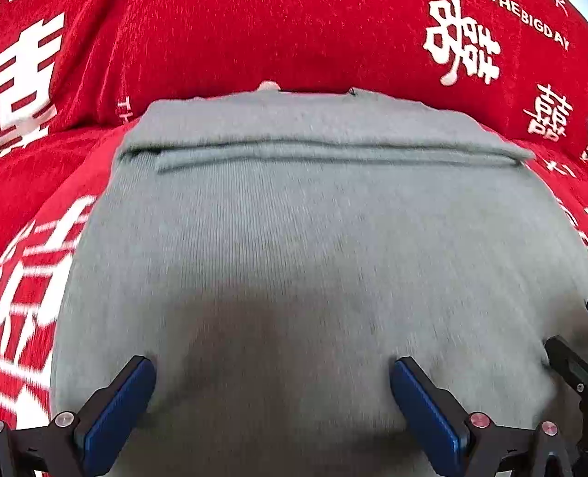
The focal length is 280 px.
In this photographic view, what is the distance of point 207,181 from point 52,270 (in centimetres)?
11.8

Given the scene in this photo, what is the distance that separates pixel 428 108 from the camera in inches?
14.07

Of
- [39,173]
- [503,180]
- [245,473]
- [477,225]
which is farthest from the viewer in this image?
[39,173]

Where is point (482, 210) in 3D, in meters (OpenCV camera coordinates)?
(0.137, -0.025, 0.174)

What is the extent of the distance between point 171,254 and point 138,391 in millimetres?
71

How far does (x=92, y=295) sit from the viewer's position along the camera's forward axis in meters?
0.113

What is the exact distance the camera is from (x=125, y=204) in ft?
0.516

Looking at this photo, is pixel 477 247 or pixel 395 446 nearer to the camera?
pixel 395 446

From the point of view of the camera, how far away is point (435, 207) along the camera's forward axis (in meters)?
0.169

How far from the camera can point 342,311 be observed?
11.7 centimetres

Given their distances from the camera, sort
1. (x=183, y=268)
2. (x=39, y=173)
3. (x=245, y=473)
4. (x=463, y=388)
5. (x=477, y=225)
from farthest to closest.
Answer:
1. (x=39, y=173)
2. (x=477, y=225)
3. (x=183, y=268)
4. (x=463, y=388)
5. (x=245, y=473)

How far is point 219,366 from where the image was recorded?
0.098 m

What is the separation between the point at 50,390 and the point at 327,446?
4.91 inches

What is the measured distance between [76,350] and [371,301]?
13.7 centimetres

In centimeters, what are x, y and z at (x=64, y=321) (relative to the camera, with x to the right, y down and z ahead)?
(-11.1, 3.7, 10.1)

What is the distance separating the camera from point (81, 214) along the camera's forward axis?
0.165m

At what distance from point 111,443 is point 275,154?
0.617 feet

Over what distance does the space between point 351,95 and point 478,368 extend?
38.7cm

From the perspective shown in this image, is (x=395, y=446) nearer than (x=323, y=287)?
Yes

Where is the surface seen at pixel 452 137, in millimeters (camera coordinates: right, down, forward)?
(142, -95, 217)

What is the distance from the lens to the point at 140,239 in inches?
5.48

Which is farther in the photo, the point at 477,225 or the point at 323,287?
the point at 477,225

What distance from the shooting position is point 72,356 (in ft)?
0.298
